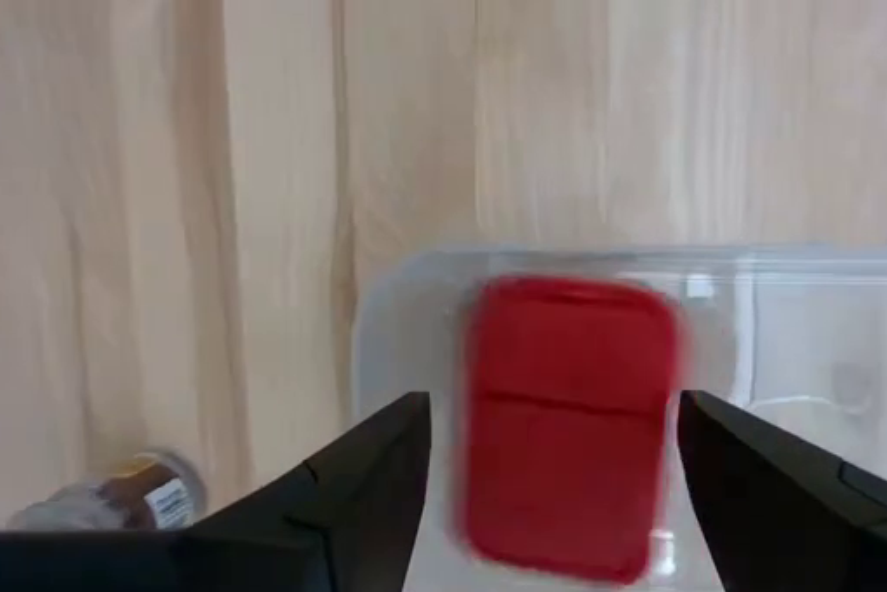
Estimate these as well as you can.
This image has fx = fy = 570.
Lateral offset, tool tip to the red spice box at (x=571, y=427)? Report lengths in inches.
Right 0.2 inches.
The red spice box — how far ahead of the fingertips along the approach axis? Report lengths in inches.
0.3 inches.
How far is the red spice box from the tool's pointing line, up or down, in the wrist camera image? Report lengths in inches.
Down 0.4 inches.
